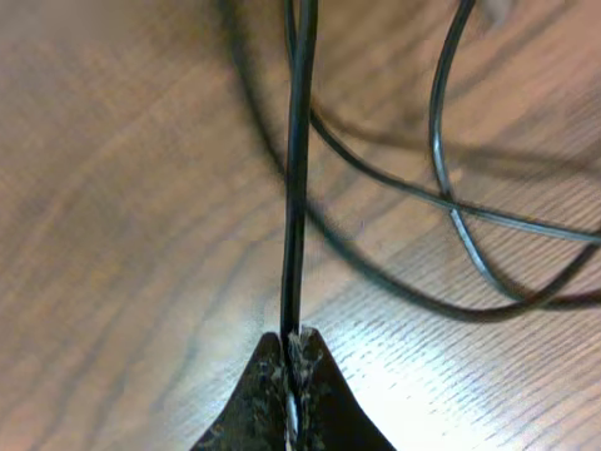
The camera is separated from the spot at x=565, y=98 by 18.7 cm.
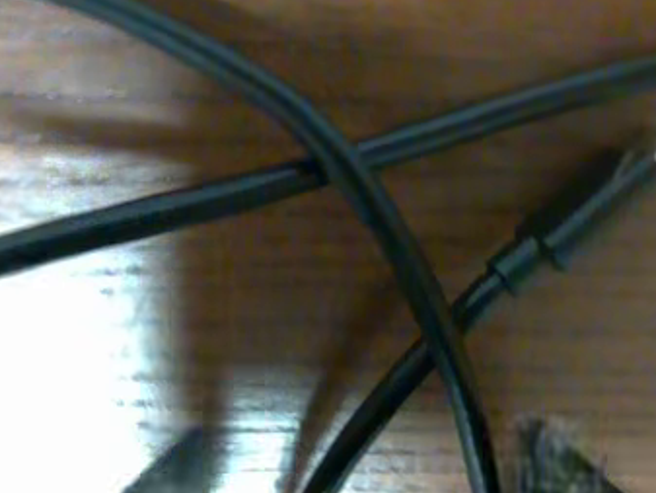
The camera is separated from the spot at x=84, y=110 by 8.6 cm.
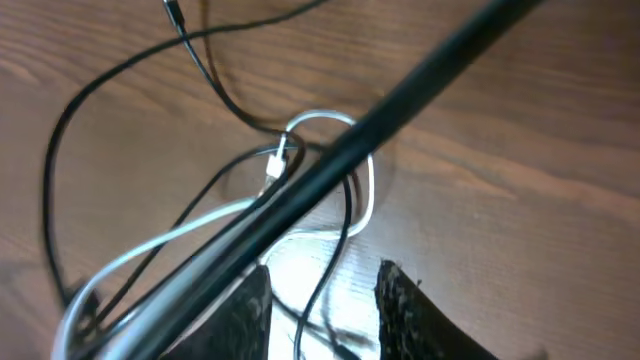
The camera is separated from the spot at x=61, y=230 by 33.2 cm.
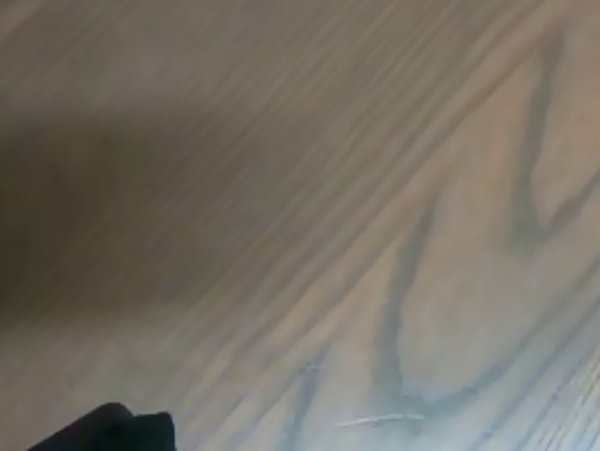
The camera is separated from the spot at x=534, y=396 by 31.3 cm.
